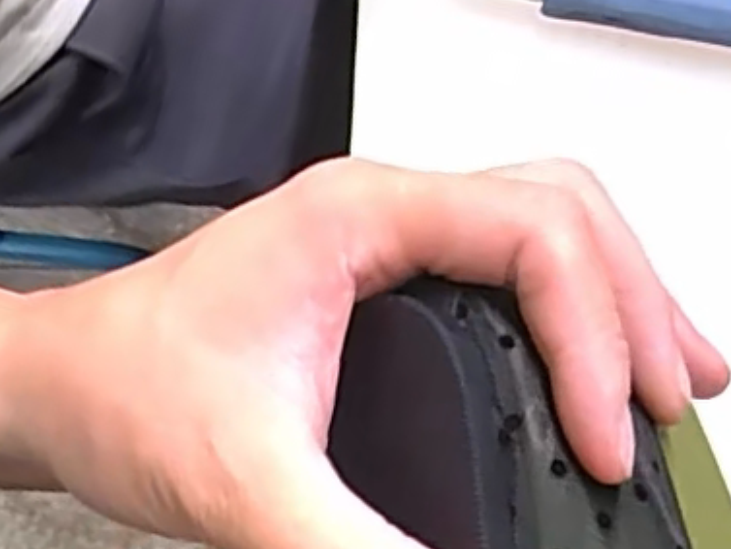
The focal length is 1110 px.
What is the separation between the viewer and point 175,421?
21.9 cm

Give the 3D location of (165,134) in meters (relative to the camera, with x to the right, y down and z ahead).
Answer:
(-0.115, -0.081, 0.650)

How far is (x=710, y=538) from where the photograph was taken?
10.61 inches

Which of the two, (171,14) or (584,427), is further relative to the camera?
(171,14)

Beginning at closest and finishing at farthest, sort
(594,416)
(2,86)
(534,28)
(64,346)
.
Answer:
(594,416) → (64,346) → (534,28) → (2,86)

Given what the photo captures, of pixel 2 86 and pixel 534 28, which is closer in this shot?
pixel 534 28

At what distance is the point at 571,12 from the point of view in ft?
1.376

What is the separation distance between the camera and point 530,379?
22.9cm

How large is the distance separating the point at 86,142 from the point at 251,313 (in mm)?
443

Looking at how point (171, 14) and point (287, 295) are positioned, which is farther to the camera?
point (171, 14)

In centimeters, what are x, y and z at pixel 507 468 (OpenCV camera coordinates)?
(2.8, 3.9, 22.0)

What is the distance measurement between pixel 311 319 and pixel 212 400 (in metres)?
0.027

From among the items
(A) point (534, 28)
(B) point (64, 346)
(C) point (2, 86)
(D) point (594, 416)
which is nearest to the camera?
(D) point (594, 416)

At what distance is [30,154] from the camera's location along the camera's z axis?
0.648 metres

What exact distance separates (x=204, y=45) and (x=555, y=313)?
17.83 inches

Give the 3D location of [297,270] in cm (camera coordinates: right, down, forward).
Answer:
(-1.4, -0.1, 23.4)

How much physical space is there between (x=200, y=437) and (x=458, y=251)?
65mm

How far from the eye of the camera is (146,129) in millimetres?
650

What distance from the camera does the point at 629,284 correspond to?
0.253m

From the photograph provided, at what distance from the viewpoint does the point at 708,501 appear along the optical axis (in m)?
0.268

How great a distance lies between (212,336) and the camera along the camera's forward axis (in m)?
0.230

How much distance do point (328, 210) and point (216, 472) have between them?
5.9 centimetres

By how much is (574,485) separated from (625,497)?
0.012 meters
